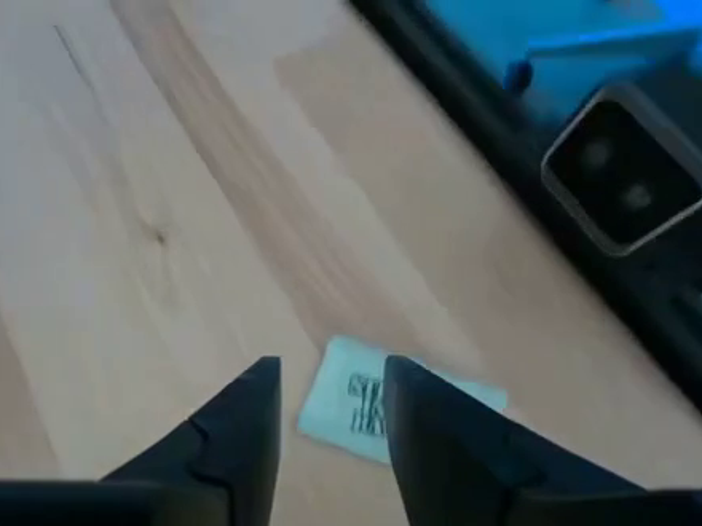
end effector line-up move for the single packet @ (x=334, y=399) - right: 0.9 cm; down: 3.9 cm
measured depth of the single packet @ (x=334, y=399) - 17.5 cm
